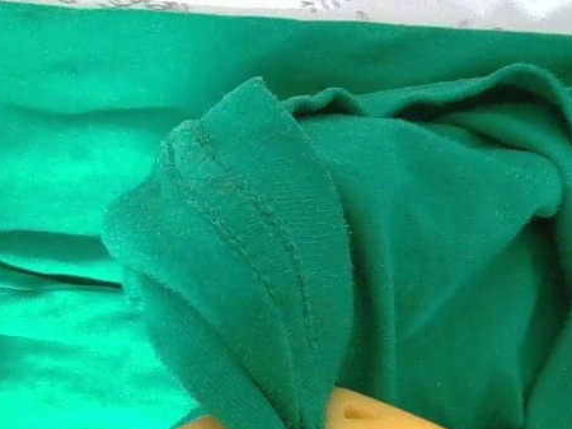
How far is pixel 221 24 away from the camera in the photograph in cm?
19.4

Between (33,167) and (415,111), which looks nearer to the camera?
(415,111)

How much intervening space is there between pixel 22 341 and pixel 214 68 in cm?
14.2

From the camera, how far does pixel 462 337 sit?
13.4 cm

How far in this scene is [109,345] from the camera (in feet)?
0.686

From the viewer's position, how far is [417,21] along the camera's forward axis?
19.1 cm

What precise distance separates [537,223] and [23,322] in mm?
200

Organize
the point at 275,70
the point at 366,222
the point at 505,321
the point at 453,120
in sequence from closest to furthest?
the point at 366,222 < the point at 505,321 < the point at 453,120 < the point at 275,70

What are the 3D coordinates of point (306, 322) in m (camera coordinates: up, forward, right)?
(-0.017, 0.078, 0.003)

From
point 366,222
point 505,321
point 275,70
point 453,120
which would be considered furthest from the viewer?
point 275,70

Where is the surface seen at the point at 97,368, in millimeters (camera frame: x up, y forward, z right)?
(-66, 213, -81)

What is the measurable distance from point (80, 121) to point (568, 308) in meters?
0.189

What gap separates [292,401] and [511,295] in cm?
9.8

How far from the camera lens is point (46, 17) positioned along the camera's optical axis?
0.648 ft

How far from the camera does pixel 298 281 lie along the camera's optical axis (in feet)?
0.259

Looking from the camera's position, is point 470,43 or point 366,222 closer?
point 366,222

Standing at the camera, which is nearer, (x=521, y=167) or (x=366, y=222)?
(x=366, y=222)

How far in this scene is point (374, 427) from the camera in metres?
0.073

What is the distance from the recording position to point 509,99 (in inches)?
6.77

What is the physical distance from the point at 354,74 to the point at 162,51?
7.5 centimetres

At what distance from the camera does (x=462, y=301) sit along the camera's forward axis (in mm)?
136

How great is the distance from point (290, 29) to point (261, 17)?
0.012m

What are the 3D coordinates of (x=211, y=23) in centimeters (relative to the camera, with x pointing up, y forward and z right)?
(7.4, 19.4, -2.9)
